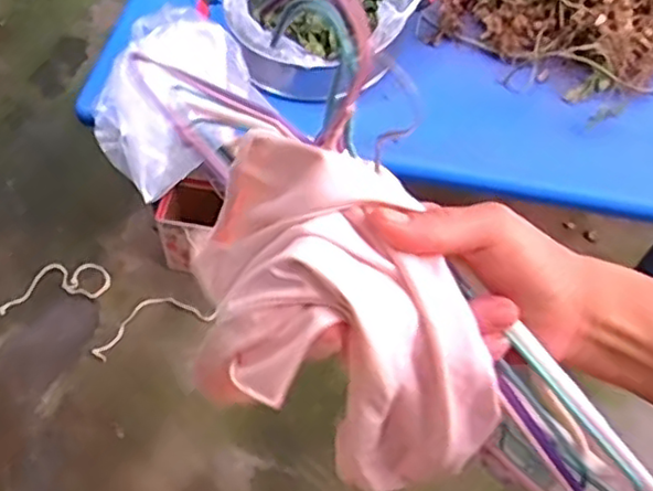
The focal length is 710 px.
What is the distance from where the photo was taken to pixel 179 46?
3.646 feet

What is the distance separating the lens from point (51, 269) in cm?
152.7

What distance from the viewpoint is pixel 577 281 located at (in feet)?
1.219

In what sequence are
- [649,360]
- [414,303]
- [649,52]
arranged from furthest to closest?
[649,52] → [649,360] → [414,303]

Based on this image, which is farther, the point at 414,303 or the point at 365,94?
the point at 365,94

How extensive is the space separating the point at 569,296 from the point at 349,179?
0.124 m

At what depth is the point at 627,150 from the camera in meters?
1.175

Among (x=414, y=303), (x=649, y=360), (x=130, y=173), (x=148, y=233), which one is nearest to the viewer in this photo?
(x=414, y=303)

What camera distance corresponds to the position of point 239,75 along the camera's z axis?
1.134 meters

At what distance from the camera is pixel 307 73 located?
1.166 meters

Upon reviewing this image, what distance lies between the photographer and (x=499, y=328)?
356 millimetres

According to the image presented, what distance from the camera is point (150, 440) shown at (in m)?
1.318

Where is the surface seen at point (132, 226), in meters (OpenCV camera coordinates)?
(-0.438, -0.042, 1.554)

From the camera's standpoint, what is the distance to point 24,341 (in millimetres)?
1434

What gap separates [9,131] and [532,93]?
1234 millimetres

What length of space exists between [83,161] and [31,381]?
0.592 metres

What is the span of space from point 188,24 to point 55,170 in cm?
75.6

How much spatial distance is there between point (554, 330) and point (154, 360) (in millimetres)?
1141

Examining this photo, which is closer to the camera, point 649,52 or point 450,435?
point 450,435

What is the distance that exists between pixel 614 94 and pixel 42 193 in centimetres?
127.0

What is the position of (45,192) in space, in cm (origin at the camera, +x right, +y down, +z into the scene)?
(-70.3, -13.2, 169.1)

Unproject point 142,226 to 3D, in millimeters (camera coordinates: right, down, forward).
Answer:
(-413, -42, 1547)

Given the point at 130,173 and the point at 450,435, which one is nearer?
the point at 450,435
